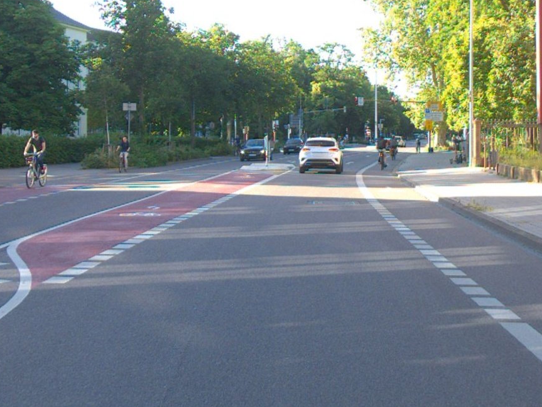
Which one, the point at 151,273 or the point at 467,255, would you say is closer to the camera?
the point at 151,273

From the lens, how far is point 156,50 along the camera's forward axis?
63.1 metres

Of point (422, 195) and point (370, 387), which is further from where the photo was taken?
point (422, 195)

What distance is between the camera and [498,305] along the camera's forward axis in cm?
970

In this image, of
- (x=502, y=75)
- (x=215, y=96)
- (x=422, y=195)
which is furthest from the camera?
(x=215, y=96)

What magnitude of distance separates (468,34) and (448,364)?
139 feet

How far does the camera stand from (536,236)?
15146mm

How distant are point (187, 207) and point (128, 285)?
11752 mm

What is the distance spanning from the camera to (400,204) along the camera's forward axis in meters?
23.5

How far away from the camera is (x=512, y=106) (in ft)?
158

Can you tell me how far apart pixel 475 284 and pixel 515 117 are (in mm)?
36383

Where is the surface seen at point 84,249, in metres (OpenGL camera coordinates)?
(-2.55, -0.59, -13.98)

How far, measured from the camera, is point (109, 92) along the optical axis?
54.3 meters

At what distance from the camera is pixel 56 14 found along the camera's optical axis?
6989cm

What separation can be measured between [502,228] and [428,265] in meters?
5.28

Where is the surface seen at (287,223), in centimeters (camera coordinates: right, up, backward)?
(31, -35, -1842)

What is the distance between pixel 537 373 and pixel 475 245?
27.0 feet

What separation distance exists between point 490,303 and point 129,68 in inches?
2014

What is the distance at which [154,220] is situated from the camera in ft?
61.5

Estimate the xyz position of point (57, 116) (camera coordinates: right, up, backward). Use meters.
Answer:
(-13.77, 5.36, -65.32)

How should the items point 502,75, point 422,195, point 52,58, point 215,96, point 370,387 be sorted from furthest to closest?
1. point 215,96
2. point 52,58
3. point 502,75
4. point 422,195
5. point 370,387

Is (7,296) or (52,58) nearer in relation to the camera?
(7,296)

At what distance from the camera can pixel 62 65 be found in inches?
2570
